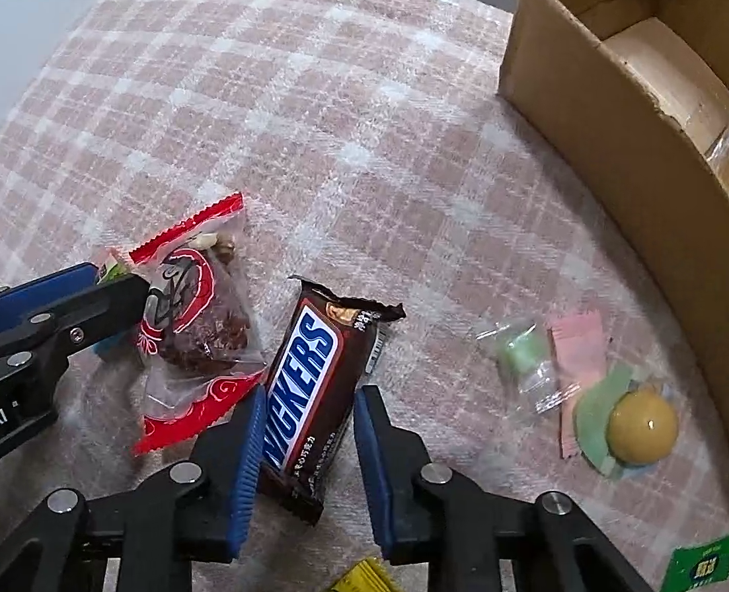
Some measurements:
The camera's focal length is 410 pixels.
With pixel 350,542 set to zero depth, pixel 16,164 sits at 4.9 cm.
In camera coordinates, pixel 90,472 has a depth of 13.0 cm.
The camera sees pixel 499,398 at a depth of 13.2 cm.
